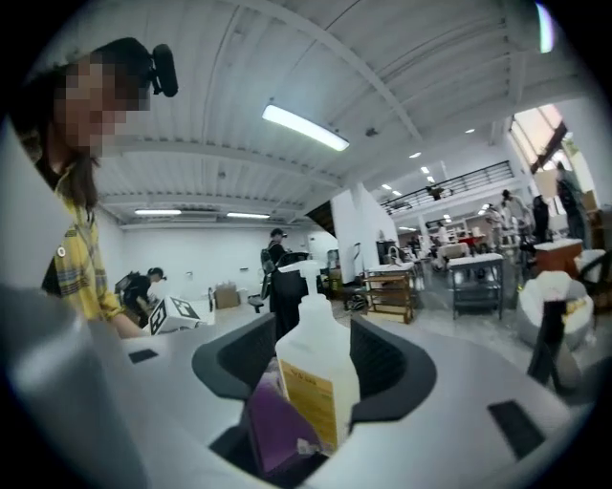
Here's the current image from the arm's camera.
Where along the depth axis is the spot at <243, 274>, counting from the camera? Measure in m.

4.998 m

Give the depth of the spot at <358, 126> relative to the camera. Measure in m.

1.797 m

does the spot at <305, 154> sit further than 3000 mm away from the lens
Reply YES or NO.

NO

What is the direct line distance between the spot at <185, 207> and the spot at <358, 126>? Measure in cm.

475.0 cm

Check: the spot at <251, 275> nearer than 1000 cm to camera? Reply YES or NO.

YES

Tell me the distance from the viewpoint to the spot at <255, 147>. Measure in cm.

202.0 cm

